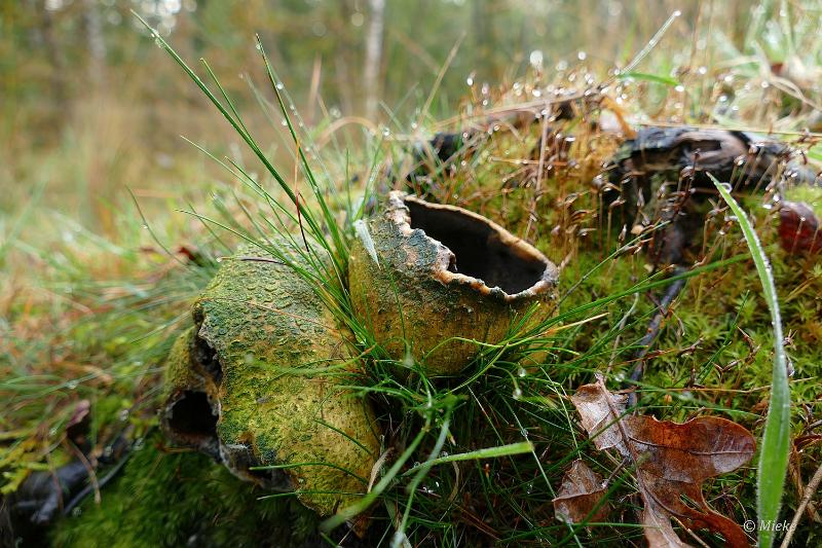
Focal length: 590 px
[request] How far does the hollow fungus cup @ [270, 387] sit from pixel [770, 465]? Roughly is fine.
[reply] about 11 centimetres
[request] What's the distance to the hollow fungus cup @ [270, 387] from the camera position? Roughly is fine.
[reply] about 15 centimetres
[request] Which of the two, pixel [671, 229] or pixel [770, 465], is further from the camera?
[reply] pixel [671, 229]
